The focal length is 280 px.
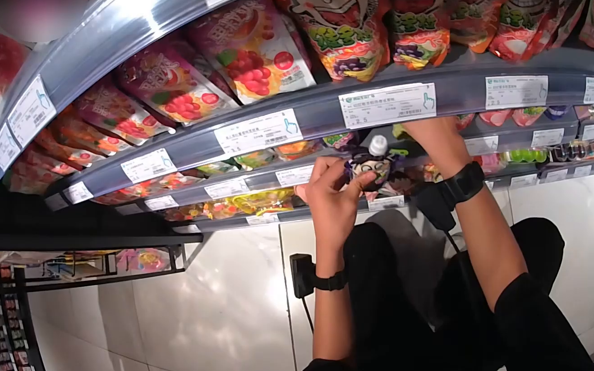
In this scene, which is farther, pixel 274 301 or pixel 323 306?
pixel 274 301

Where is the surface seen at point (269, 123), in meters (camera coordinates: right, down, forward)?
(-0.030, -0.068, 0.298)

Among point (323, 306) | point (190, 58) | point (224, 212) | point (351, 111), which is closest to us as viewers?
point (190, 58)

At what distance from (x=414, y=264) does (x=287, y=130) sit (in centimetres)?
66.7

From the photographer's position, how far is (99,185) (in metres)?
0.395

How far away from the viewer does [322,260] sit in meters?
0.390

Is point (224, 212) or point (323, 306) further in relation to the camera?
point (224, 212)

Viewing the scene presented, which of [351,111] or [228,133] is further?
[228,133]

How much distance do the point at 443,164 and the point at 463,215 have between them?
0.079 metres

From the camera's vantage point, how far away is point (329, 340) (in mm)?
381

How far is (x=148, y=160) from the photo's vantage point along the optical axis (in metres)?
0.346

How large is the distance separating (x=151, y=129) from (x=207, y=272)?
2.816 feet

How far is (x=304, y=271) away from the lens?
41.3cm

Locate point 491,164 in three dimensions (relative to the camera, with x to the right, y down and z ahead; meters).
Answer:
(0.446, -0.055, 0.522)

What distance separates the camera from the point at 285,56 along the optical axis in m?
0.233

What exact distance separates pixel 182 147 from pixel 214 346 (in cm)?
95.1

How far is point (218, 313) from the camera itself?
98.1 centimetres

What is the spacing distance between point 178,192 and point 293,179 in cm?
27.2

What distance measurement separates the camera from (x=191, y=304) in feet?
3.375

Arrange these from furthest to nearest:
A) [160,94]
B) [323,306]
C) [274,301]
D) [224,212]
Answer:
[274,301]
[224,212]
[323,306]
[160,94]

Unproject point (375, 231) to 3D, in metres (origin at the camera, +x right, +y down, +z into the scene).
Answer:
(0.202, 0.118, 0.689)

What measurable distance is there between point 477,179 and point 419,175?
32.2 cm

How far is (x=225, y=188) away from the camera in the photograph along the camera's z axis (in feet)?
1.875
